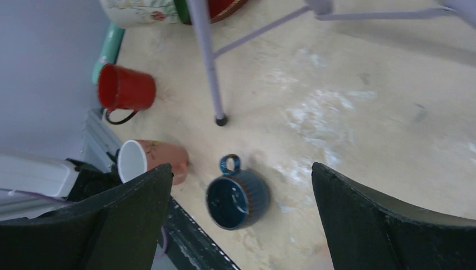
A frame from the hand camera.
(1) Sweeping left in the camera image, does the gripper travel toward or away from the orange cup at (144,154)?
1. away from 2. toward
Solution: 2
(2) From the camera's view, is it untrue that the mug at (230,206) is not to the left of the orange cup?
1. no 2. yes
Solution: 1
